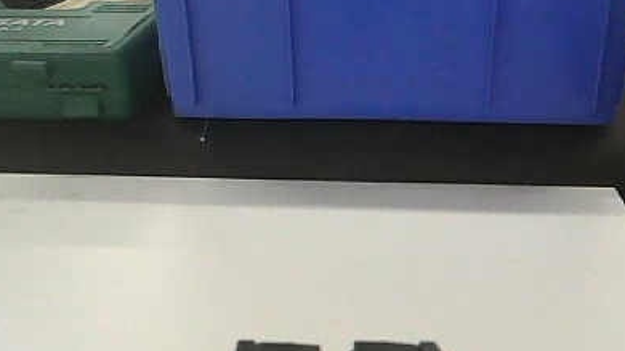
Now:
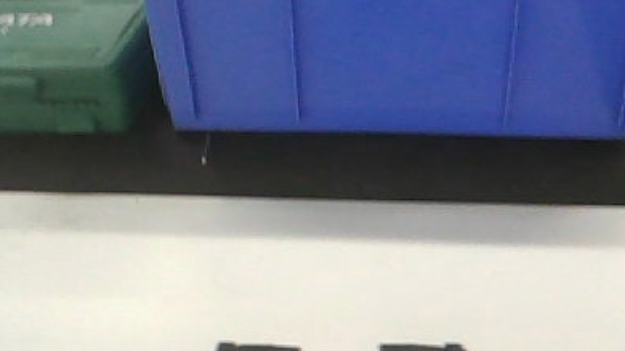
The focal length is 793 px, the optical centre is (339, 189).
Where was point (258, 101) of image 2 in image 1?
[255, 87]
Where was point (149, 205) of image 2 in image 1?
[148, 181]
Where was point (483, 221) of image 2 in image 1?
[467, 194]
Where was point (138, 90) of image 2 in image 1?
[142, 81]
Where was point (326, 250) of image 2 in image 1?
[316, 213]
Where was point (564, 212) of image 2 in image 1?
[545, 187]
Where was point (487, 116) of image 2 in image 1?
[471, 101]
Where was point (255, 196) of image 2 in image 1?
[250, 174]
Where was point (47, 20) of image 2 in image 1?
[59, 22]
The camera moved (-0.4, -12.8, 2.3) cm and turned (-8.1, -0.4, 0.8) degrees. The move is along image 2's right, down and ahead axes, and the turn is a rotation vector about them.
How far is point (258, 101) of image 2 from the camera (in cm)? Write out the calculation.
Same point in image 1: (255, 87)
Lens distortion: small
With the camera's turn undone = (255, 87) rotated by (8.1, 0.4, -0.8) degrees = (256, -29)
Shift in y = -29 − 101 = -130 px
Pixels from centre = -29 − 189 = -218 px
Depth = (focal length × move down − pixels from centre × move ahead) ÷ shift = (793 × (-12.8) − (-218) × 2.3) ÷ (-130) = (-10150.4 − (-501.4)) ÷ (-130) = -9649 ÷ (-130) = 74.2 cm
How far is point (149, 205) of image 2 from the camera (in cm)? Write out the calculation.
Same point in image 1: (148, 181)
Lens distortion: small
With the camera's turn undone = (148, 181) rotated by (8.1, 0.4, -0.8) degrees = (151, 71)
Shift in y = 71 − 205 = -134 px
Pixels from centre = 71 − 189 = -118 px
Depth = (focal length × move down − pixels from centre × move ahead) ÷ shift = (793 × (-12.8) − (-118) × 2.3) ÷ (-134) = (-10150.4 − (-271.4)) ÷ (-134) = -9879 ÷ (-134) = 73.7 cm
